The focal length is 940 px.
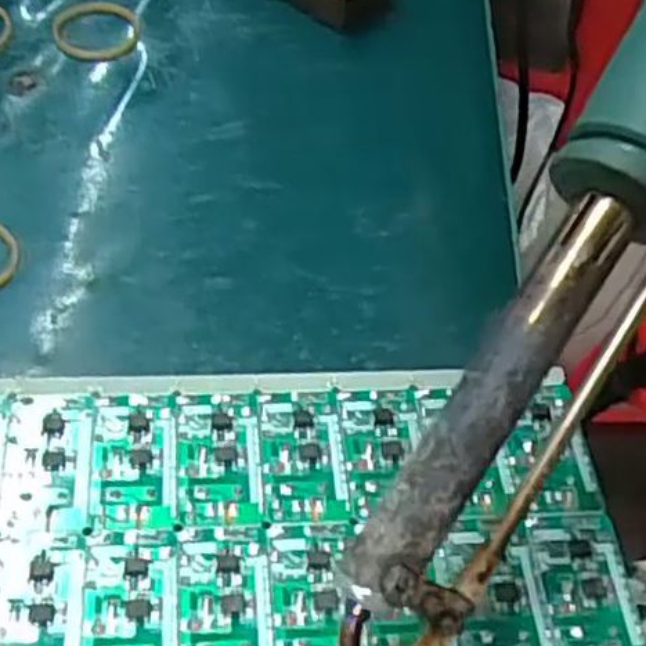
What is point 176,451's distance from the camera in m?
0.214

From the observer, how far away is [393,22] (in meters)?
0.343

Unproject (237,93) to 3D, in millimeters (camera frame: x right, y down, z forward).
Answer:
(-29, -77, 311)

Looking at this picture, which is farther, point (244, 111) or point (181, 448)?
point (244, 111)

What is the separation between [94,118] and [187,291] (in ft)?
0.260

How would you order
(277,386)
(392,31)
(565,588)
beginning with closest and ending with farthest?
(565,588)
(277,386)
(392,31)

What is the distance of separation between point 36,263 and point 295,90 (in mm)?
111

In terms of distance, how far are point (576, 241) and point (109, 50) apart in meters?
0.205

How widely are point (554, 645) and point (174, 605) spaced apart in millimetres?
78

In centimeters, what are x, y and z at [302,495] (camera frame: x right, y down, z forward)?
(-0.5, 3.9, 21.0)

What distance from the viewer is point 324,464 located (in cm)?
21.5

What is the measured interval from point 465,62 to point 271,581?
22.0 centimetres

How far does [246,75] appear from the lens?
1.038 ft

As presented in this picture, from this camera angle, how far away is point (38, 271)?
0.841 feet

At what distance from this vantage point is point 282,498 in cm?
20.9

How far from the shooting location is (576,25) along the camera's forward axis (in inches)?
52.09

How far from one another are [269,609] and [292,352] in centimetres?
7.5

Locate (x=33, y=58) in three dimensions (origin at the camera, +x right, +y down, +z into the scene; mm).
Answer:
(-97, -89, 311)

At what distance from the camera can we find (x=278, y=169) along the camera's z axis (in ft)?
0.954

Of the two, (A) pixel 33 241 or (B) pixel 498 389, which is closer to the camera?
(B) pixel 498 389

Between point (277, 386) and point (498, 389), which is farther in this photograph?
point (277, 386)

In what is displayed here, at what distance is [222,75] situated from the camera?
31.5 centimetres

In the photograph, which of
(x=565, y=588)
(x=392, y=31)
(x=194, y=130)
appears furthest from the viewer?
(x=392, y=31)
